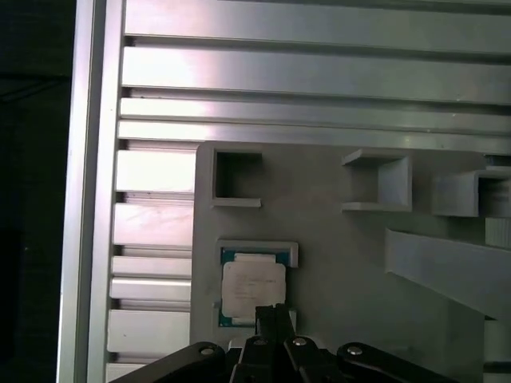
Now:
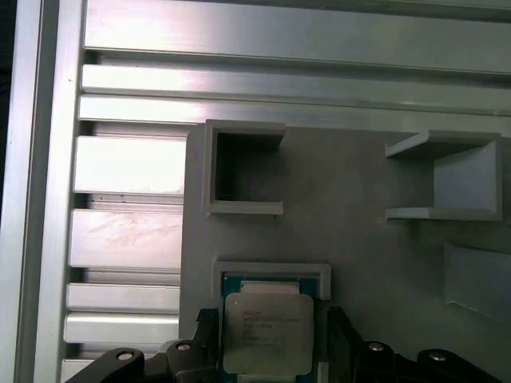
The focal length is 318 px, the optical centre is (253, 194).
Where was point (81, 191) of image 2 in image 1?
[120, 190]
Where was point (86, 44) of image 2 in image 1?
[123, 83]
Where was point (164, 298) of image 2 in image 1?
[180, 267]
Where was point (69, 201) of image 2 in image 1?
[112, 198]
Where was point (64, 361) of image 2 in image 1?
[110, 311]
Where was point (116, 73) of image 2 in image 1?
[144, 103]
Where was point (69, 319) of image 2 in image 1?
[113, 281]
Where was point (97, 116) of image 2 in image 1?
[132, 135]
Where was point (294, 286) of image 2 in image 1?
[271, 257]
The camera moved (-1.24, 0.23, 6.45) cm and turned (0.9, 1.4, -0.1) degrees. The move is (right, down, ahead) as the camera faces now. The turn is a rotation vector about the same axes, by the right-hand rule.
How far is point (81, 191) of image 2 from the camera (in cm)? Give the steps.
Match in image 1: (120, 190)
Lens distortion: small
With the camera's turn undone = (120, 190) rotated by (-0.9, -1.4, 0.1) degrees = (111, 195)
Disparity in x = 111 - 81 = 30 px
Pixels from centre = 111 - 253 = -142 px
Depth = (focal length × move right - pixels from centre × move ahead) / disparity = (318 × (-1.24) - (-142) × 6.45) / 30 = (-394.32 - (-915.9)) / 30 = 521.58 / 30 = 17.4 cm
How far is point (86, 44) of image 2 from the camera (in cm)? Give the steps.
Match in image 1: (123, 83)
Lens distortion: small
With the camera's turn undone = (123, 83) rotated by (-0.9, -1.4, 0.1) degrees = (115, 87)
Disparity in y = 87 - 44 = 43 px
Pixels from centre = 87 - 194 = -107 px
Depth = (focal length × move down - pixels from centre × move ahead) / disparity = (318 × 0.23 - (-107) × 6.45) / 43 = (73.14 - (-690.15)) / 43 = 763.29 / 43 = 17.8 cm
